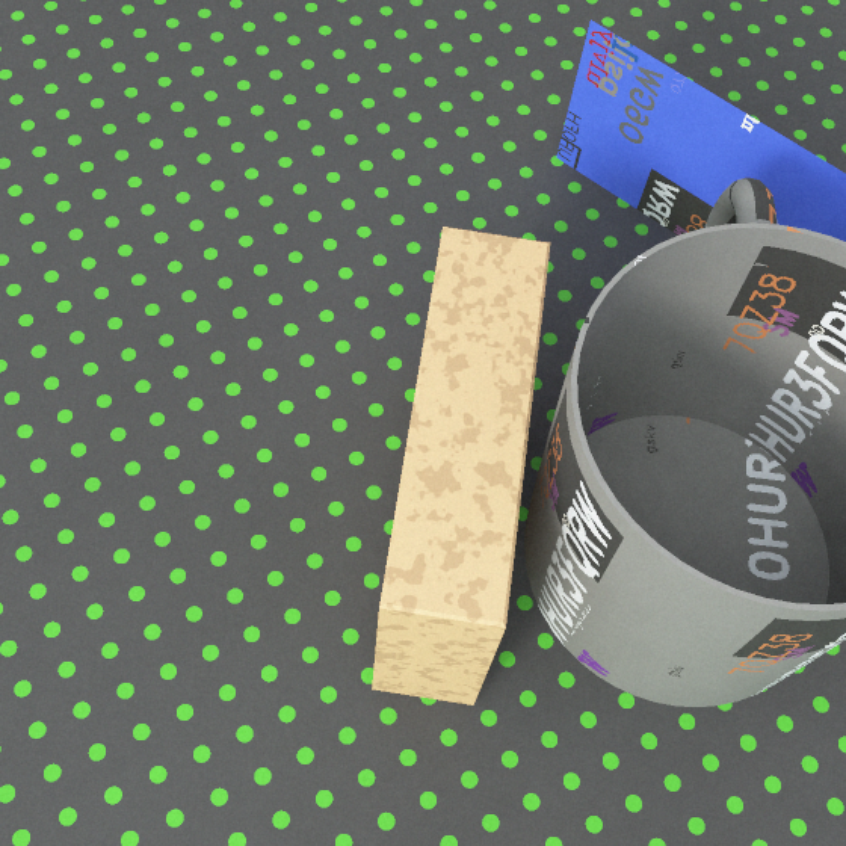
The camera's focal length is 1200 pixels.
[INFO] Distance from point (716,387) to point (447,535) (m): 0.118
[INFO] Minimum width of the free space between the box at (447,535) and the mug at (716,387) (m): 0.006
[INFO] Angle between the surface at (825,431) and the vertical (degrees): 2
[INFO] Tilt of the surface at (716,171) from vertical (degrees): 0
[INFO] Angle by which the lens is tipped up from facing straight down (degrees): 27
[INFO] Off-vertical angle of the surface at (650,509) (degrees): 90
